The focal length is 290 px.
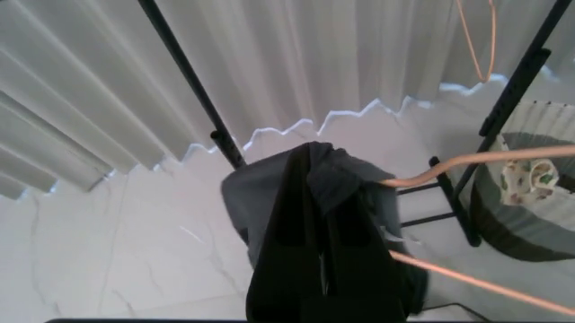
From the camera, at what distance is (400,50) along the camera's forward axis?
4.012 ft

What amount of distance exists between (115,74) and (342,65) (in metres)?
0.961

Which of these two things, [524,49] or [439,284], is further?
[524,49]

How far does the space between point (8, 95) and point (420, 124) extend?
1.822 m

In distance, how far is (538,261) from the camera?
39.42 inches

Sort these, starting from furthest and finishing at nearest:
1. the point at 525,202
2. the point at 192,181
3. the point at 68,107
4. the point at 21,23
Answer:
the point at 192,181, the point at 68,107, the point at 21,23, the point at 525,202

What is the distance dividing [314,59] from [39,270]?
1.711 metres

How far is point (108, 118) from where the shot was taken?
1332 millimetres

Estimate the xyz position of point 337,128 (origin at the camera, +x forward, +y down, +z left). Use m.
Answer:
(1.535, -0.178, -0.264)

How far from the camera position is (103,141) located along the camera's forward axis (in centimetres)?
145.1

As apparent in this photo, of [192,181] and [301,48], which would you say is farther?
[192,181]

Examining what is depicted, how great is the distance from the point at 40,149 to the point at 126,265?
0.719 meters

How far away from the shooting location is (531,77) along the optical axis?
0.652 metres

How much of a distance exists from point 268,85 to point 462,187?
909 millimetres

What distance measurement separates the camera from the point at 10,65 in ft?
3.456

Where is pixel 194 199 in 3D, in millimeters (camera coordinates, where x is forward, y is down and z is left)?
(1486, 191, 474)

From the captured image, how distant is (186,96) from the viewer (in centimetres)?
134.6

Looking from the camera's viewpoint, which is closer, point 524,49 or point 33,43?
point 33,43

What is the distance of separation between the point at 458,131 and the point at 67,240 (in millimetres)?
2059

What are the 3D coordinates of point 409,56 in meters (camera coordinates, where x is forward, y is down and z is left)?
(1.248, -0.459, -0.525)

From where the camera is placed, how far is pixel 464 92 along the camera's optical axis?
4.855 feet

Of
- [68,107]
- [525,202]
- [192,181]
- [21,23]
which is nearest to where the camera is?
[525,202]

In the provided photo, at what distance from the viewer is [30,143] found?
1376 mm
